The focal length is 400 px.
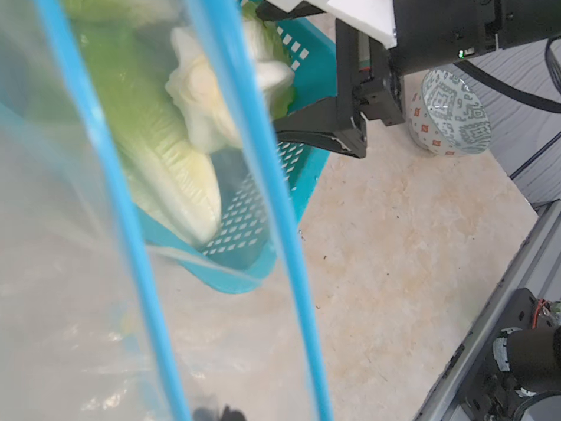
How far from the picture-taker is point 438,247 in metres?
0.53

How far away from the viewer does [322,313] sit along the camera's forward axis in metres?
0.41

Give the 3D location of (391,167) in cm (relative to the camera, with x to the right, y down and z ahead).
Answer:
(13.4, -5.1, 53.3)

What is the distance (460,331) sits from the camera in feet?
1.66

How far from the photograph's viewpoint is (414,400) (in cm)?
43.8

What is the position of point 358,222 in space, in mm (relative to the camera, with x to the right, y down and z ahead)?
(83, 12, 475)

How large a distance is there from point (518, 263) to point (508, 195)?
9.8 centimetres

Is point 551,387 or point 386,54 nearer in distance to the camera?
point 386,54

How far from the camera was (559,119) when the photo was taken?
672mm

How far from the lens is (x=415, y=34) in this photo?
0.24m

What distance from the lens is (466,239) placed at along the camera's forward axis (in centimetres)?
56.6

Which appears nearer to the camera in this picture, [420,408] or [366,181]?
[420,408]

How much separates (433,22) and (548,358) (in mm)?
367

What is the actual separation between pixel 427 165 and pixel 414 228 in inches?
3.92

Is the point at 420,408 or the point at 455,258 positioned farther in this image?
the point at 455,258

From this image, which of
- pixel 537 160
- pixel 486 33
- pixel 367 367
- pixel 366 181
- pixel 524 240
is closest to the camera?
pixel 486 33

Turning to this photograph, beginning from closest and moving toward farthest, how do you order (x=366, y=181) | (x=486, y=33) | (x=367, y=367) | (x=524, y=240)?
(x=486, y=33)
(x=367, y=367)
(x=366, y=181)
(x=524, y=240)

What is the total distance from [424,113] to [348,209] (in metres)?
0.16

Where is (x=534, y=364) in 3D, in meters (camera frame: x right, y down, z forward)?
(0.250, 0.145, 0.464)

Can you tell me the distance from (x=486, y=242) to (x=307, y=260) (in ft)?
0.96

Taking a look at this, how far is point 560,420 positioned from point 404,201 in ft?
0.96

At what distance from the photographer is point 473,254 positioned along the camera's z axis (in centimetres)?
56.4

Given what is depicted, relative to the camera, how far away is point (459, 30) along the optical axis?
0.766 ft
